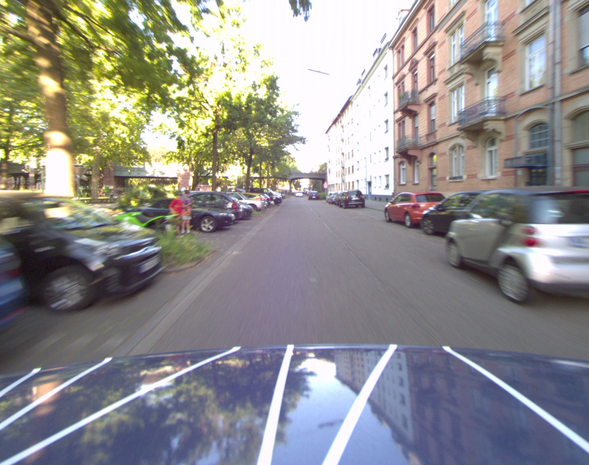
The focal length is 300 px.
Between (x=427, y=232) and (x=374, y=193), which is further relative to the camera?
(x=374, y=193)

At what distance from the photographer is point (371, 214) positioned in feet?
68.7

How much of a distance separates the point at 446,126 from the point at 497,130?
5.81 metres

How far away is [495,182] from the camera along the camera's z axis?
15.0 m

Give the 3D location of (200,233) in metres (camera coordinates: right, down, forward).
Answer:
(-3.61, -0.02, 11.68)

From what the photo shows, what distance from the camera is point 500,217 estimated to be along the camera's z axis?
178 inches

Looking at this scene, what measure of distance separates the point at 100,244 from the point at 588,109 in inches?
574

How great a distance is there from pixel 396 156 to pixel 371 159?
9.77 m

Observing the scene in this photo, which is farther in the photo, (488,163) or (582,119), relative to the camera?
(488,163)

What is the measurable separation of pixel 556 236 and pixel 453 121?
18083 millimetres

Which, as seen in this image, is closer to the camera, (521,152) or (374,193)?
(521,152)

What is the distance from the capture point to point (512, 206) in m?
4.33

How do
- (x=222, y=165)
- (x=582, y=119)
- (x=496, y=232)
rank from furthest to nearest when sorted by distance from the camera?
(x=222, y=165), (x=582, y=119), (x=496, y=232)

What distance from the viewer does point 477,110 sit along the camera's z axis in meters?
15.9

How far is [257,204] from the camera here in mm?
20562

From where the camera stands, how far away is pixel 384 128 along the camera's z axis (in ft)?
107

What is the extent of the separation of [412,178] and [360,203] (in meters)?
4.94

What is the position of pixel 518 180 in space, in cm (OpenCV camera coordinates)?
(995, -238, 1344)

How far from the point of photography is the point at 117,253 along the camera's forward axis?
4.12m

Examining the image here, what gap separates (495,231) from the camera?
454 cm

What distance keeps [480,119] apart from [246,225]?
44.5ft

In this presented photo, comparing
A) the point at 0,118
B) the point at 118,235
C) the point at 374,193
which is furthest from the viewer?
the point at 374,193

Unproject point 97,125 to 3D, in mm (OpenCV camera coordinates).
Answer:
(-11110, -6053, 16323)
